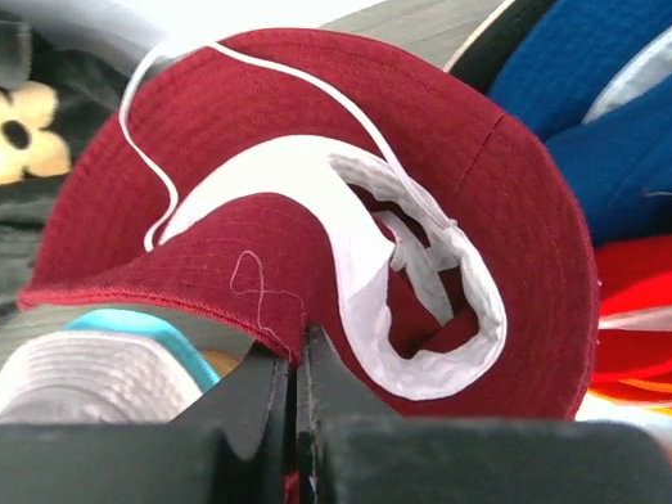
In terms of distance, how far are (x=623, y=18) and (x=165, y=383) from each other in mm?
332

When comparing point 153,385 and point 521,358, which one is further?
point 153,385

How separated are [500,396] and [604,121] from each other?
18.1 centimetres

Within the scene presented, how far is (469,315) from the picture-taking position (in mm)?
196

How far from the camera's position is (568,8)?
0.259m

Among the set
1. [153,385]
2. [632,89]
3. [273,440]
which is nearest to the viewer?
[273,440]

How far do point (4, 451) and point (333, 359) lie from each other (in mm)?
82

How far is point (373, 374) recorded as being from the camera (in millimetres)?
170

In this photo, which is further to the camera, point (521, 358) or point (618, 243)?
point (618, 243)

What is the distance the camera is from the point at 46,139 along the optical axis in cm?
44.0

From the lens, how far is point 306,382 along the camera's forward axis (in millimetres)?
99

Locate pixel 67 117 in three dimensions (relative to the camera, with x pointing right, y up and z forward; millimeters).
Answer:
(-227, 114, 458)

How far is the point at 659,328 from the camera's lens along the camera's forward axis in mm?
263

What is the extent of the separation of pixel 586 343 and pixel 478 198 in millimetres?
55

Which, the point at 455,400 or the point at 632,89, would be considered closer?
the point at 455,400

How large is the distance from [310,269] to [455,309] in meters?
0.071

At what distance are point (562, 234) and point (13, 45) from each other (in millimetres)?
375

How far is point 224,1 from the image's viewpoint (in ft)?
1.558

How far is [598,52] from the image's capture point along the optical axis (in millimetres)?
269

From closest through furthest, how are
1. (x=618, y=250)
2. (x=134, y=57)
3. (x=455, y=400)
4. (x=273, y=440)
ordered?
(x=273, y=440), (x=455, y=400), (x=618, y=250), (x=134, y=57)

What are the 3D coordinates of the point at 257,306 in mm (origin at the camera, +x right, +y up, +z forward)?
(-17, -12, 120)

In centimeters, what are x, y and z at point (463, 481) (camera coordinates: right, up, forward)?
(0.7, -1.3, 3.2)

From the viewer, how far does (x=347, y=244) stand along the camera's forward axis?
18.1cm
